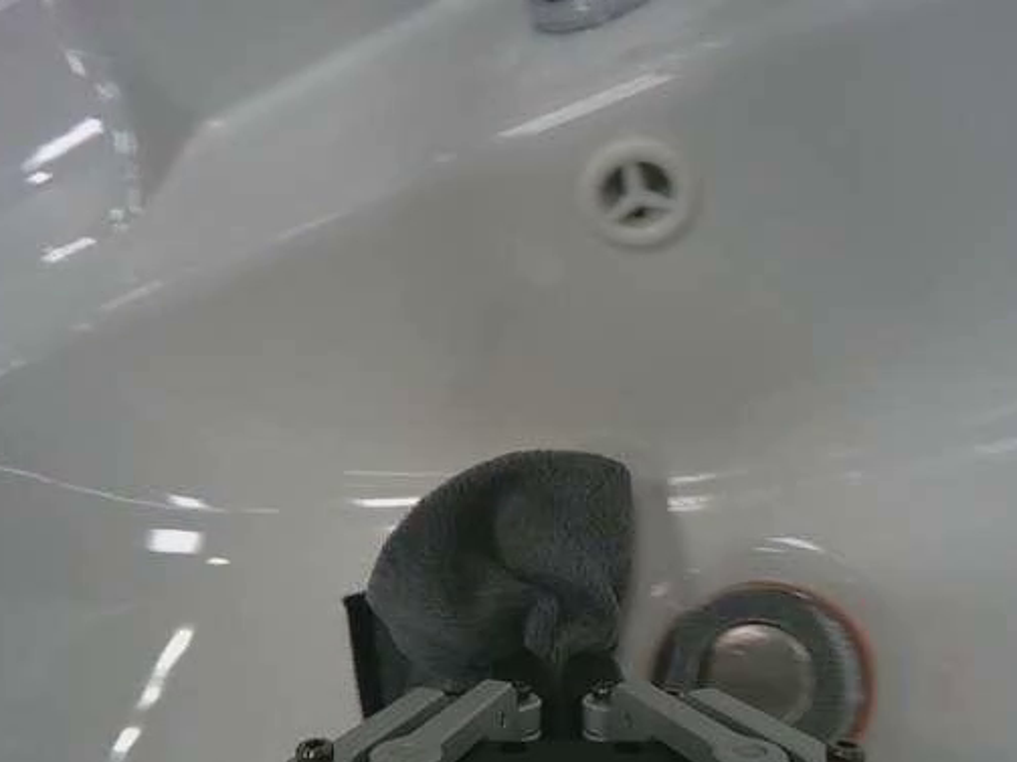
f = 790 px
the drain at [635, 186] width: 3 cm
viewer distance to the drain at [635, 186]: 21 cm
